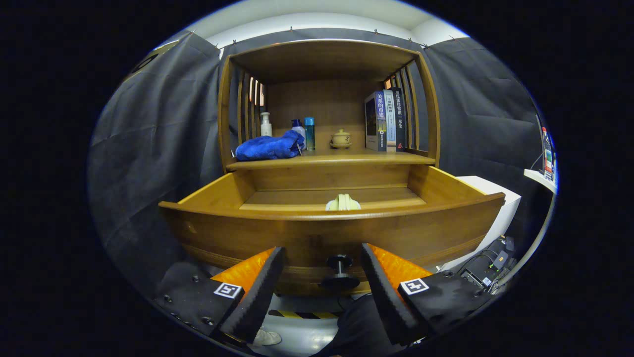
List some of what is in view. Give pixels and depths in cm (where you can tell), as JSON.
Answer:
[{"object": "dark round knob", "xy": [339, 266]}, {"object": "white box", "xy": [508, 208]}, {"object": "small lidded pot", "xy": [341, 138], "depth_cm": 61.7}, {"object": "teal bottle", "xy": [309, 133], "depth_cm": 62.3}, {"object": "white bottle", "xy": [266, 124], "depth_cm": 58.9}, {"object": "wooden drawer", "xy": [277, 233], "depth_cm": 15.2}]

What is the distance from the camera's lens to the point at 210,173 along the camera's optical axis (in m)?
0.913

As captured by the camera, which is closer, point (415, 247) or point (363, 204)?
point (415, 247)

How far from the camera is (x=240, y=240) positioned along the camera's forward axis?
16.0 cm

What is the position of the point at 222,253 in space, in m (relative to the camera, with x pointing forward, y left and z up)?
(0.175, 0.138, -0.109)

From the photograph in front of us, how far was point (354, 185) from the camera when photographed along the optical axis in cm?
50.7

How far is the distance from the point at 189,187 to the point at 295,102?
0.844 m

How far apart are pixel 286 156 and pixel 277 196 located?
0.475ft

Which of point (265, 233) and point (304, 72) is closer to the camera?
point (265, 233)

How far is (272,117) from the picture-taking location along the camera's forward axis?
67.6 cm

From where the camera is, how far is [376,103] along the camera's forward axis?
0.474 m

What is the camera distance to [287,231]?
0.492 feet

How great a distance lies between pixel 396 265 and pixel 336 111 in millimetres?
724

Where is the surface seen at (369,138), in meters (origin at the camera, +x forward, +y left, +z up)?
(0.637, -0.201, 0.228)

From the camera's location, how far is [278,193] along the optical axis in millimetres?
506

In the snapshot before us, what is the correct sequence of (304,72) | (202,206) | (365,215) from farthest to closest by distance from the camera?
(304,72)
(202,206)
(365,215)

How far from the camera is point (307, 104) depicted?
0.655 meters

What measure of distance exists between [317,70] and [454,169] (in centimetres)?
129.1
